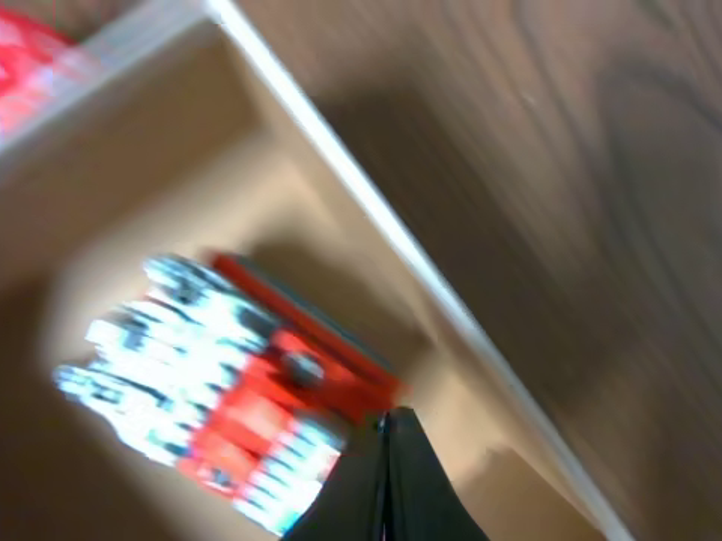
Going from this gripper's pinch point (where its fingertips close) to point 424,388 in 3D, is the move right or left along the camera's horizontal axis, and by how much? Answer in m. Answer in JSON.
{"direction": "right", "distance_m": 0.024}

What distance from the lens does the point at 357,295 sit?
0.22 metres

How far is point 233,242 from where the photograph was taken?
8.34 inches

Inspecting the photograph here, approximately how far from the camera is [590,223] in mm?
226

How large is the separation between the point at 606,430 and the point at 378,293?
5.11 inches

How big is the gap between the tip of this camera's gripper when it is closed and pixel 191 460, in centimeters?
9.0

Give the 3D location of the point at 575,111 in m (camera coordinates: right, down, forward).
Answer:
(0.101, -0.075, 0.225)

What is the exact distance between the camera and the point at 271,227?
0.21 metres

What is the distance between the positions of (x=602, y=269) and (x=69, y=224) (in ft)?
0.73

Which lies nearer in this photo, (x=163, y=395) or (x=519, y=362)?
(x=163, y=395)

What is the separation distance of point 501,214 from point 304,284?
95 mm

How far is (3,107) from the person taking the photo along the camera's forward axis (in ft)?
0.48

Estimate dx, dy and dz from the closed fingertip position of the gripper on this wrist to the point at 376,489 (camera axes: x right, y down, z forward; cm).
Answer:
(-0.2, -0.3, -2.4)

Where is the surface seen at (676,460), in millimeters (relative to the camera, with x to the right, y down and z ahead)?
(156, 94, 231)

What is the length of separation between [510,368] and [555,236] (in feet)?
0.21

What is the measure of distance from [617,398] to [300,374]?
0.16 meters

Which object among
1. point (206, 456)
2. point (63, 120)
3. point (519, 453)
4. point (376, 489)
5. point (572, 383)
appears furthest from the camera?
point (572, 383)

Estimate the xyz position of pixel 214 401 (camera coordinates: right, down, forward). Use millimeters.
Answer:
(-46, 42, 157)

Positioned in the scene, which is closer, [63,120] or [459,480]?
[63,120]

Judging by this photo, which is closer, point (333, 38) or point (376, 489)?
point (376, 489)

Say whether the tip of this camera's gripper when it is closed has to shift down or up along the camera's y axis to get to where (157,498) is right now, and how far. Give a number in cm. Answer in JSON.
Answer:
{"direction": "down", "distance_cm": 6.2}

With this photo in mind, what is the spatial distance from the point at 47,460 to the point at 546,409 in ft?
0.71

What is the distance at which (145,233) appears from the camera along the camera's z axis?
0.21 m

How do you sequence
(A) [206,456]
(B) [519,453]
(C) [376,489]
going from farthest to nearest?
(B) [519,453], (A) [206,456], (C) [376,489]

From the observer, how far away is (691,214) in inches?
9.08

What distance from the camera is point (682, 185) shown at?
0.755ft

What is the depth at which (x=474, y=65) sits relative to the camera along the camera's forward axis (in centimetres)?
22.0
